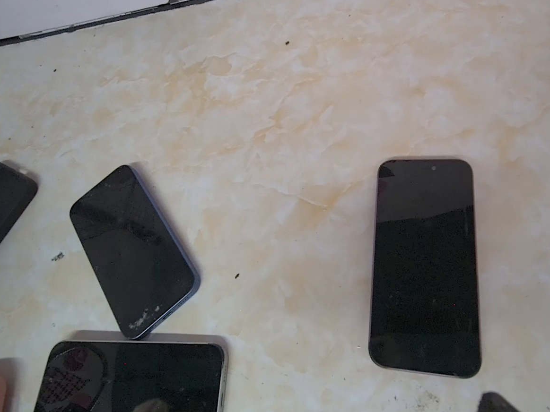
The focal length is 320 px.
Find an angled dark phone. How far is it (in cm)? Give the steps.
Location: (134, 250)
Endpoints: (95, 274), (171, 227)
Apparent size = √((171 - 95)² + (274 - 227)²) = 89 px
True size ≈ 7.5 cm
Depth = focal length × true size / apparent size = 320 × 7.5 / 89 = 27.0 cm
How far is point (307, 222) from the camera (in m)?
0.260
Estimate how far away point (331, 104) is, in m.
0.296
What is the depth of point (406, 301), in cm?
21.9
